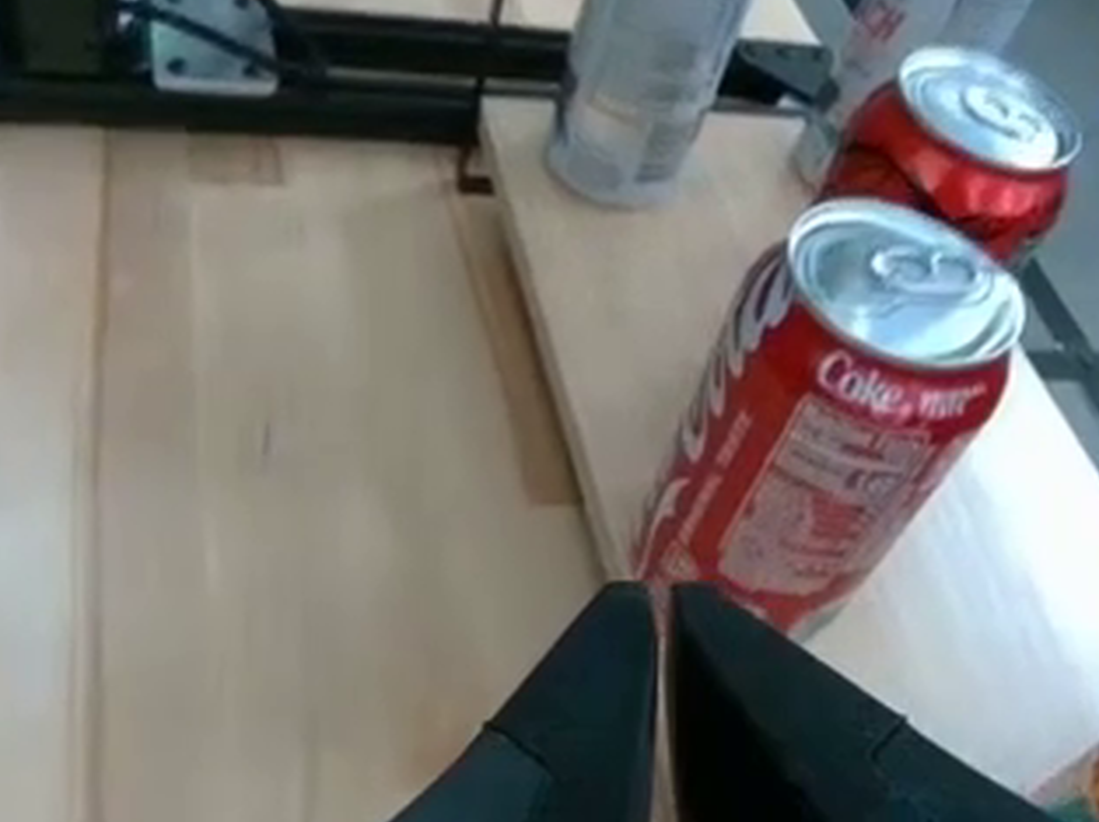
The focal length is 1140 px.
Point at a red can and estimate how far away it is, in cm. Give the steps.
Position in the image: (964, 141)
Edge pixels: (859, 110), (1066, 184)
Size in the image = sqrt((1066 - 859)^2 + (184 - 110)^2) = 220 px
Physical size: about 6.0 cm
Distance from the camera = focal length * physical size / size in the image = 1140 * 6.0 / 220 = 31.1 cm
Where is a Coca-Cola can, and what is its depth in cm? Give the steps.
Position in the image: (862, 362)
Edge pixels: (710, 365), (951, 468)
Size in the image = sqrt((951 - 710)^2 + (468 - 365)^2) = 262 px
Physical size: about 6.0 cm
Distance from the camera = focal length * physical size / size in the image = 1140 * 6.0 / 262 = 26.1 cm
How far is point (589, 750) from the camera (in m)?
0.071
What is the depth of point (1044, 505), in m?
0.402
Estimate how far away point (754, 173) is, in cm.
48.6
